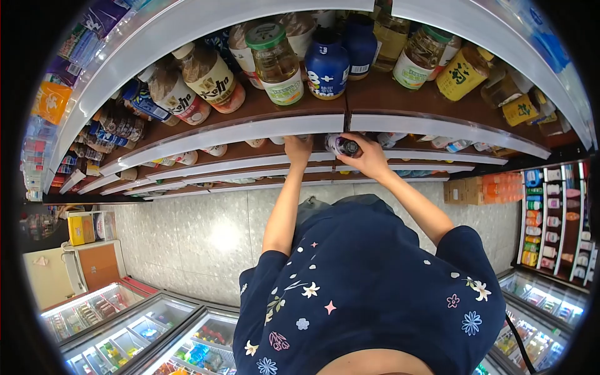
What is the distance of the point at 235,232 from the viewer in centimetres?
156.2

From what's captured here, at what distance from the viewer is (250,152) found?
65.2 centimetres

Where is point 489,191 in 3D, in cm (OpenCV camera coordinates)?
(119.8, -5.9, 86.5)

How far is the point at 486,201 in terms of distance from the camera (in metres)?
0.89

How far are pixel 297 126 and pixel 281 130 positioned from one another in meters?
0.04

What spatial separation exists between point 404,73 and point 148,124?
59.7 cm

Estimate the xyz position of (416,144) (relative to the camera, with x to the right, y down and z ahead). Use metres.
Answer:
(0.381, -0.202, 0.600)

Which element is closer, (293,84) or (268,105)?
(293,84)

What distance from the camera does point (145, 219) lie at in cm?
175.3

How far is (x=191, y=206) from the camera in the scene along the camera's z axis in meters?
1.62

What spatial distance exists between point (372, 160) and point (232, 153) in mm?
510

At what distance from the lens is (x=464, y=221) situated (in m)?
1.40

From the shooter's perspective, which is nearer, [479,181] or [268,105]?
[268,105]

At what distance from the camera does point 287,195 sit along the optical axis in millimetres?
438

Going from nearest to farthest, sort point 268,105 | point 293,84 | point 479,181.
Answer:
1. point 293,84
2. point 268,105
3. point 479,181

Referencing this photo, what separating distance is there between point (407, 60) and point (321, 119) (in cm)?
27.0

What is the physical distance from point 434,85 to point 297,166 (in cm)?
38.5

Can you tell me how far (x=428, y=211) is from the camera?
341mm

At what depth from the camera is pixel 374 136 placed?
594mm

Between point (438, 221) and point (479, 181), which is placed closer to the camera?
point (438, 221)

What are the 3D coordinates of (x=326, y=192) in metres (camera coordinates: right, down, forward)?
(0.115, -0.055, 1.426)

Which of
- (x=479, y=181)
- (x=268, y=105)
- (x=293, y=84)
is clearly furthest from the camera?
(x=479, y=181)

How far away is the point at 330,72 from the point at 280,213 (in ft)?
0.98
